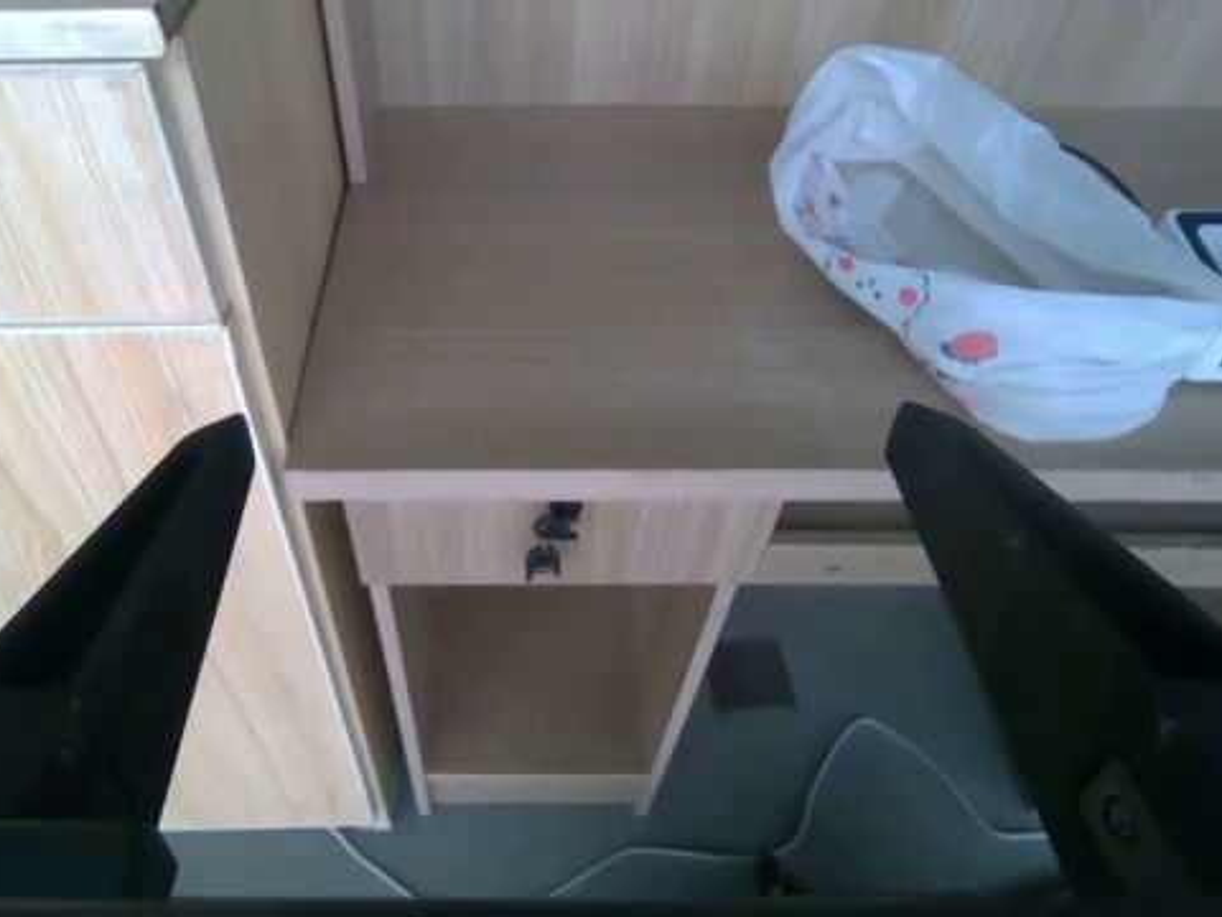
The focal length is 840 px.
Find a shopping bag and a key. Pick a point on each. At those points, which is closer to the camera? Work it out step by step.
Shopping bag: pixel (973, 243), depth ≈ 61.4 cm
Key: pixel (553, 531), depth ≈ 52.8 cm
Depths: 52.8 < 61.4
Answer: key
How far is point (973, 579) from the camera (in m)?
0.106
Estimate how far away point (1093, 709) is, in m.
0.084
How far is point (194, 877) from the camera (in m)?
0.967
